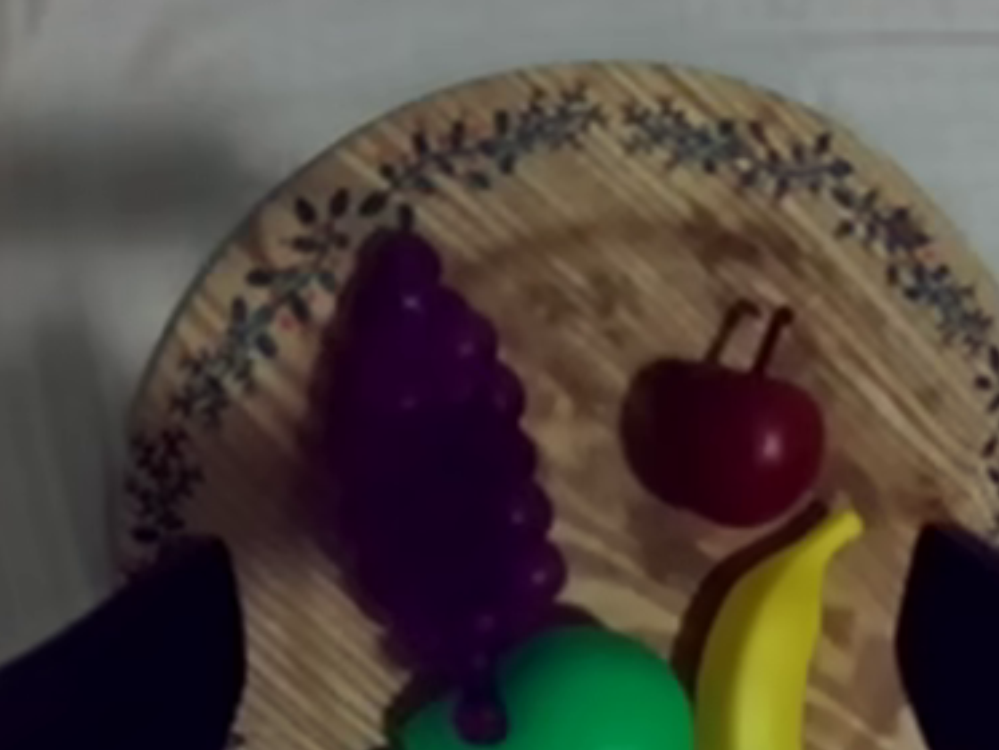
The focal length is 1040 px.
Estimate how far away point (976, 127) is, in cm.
36.6
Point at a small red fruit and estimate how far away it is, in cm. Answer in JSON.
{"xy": [721, 424], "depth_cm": 29.5}
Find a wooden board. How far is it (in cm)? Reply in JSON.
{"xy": [628, 191], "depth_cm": 32.4}
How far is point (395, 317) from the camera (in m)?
0.270
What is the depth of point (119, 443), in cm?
29.4
